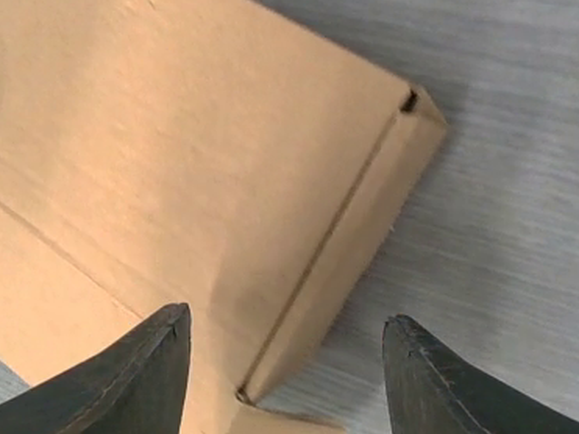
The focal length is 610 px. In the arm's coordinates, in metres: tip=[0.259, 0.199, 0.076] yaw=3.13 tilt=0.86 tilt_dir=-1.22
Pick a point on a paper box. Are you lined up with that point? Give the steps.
Paper box: at (97, 139)
Where the gripper would land, going straight down: (300, 315)
Offset right in the image: about -0.063 m
Offset up in the image: about 0.047 m
Image right, in the arm's axes = (cos(yaw), sin(yaw)) = (cos(3.13), sin(3.13)) = (-1.000, 0.012)
Image up, in the arm's axes = (-sin(yaw), cos(yaw)) = (-0.012, -1.000)
Move = offset right * image right + offset up * image up = -0.063 * (-1.000, 0.012) + 0.047 * (-0.012, -1.000) = (0.062, -0.048) m
New position = tip + move = (0.259, 0.199) + (0.062, -0.048) = (0.321, 0.151) m
Length of the move = sqrt(0.062^2 + (-0.048)^2) = 0.078 m
Lined up (within 0.02 m)? 0.078 >= 0.02, so no
